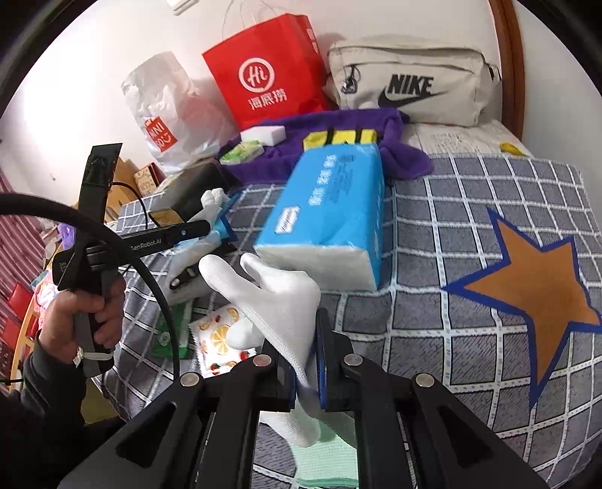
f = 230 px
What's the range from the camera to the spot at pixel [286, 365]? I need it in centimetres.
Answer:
Close to 8.2 cm.
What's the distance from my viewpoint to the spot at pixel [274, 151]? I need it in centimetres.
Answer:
39.3 cm.
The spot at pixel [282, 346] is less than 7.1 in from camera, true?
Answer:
Yep.
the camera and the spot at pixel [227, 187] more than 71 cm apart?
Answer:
Nope.
